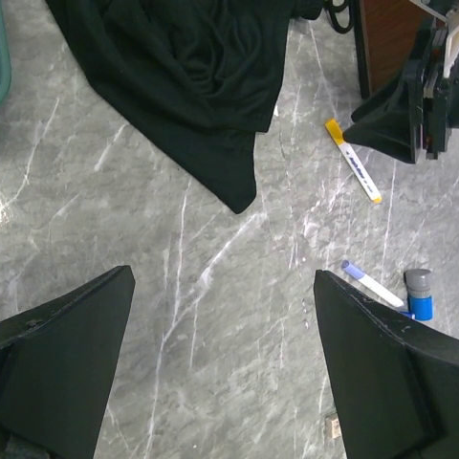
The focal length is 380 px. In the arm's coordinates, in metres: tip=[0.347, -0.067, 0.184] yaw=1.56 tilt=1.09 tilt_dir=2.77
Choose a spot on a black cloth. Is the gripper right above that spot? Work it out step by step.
Black cloth: at (188, 69)
Spot straight below the gripper: (108, 271)
Error right in the image ≈ 0.046 m
Error up in the image ≈ 0.163 m
Image right, in the arm's axes = (cos(yaw), sin(yaw)) = (cos(1.56), sin(1.56)) = (0.011, 1.000)
Image up, in the arm's axes = (-sin(yaw), cos(yaw)) = (-1.000, 0.011)
Move = error right × image right + error up × image up = 0.046 × (0.011, 1.000) + 0.163 × (-1.000, 0.011) = (-0.162, 0.048) m
New position = tip + move = (0.347, -0.067) + (-0.162, 0.048) = (0.185, -0.019) m
Length of the move = √((-0.162)² + 0.048²) = 0.169 m
Lined up (within 0.02 m)? 0.169 ≥ 0.02, so no
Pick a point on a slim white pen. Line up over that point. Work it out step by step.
Slim white pen: at (355, 272)
Spot straight below the gripper: (108, 271)
Error right in the image ≈ 0.282 m
Error up in the image ≈ 0.000 m
Image right, in the arm's axes = (cos(yaw), sin(yaw)) = (cos(1.56), sin(1.56)) = (0.011, 1.000)
Image up, in the arm's axes = (-sin(yaw), cos(yaw)) = (-1.000, 0.011)
Move = error right × image right + error up × image up = 0.282 × (0.011, 1.000) + 0.000 × (-1.000, 0.011) = (0.003, 0.282) m
New position = tip + move = (0.347, -0.067) + (0.003, 0.282) = (0.350, 0.215) m
Length of the move = √(0.003² + 0.282²) = 0.282 m
Lined up before the move (within 0.02 m)? 0.282 ≥ 0.02, so no
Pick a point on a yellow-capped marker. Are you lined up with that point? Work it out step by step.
Yellow-capped marker: at (331, 124)
Spot straight below the gripper: (108, 271)
Error right in the image ≈ 0.240 m
Error up in the image ≈ 0.168 m
Image right, in the arm's axes = (cos(yaw), sin(yaw)) = (cos(1.56), sin(1.56)) = (0.011, 1.000)
Image up, in the arm's axes = (-sin(yaw), cos(yaw)) = (-1.000, 0.011)
Move = error right × image right + error up × image up = 0.240 × (0.011, 1.000) + 0.168 × (-1.000, 0.011) = (-0.165, 0.242) m
New position = tip + move = (0.347, -0.067) + (-0.165, 0.242) = (0.182, 0.175) m
Length of the move = √((-0.165)² + 0.242²) = 0.293 m
Lined up (within 0.02 m)? 0.293 ≥ 0.02, so no
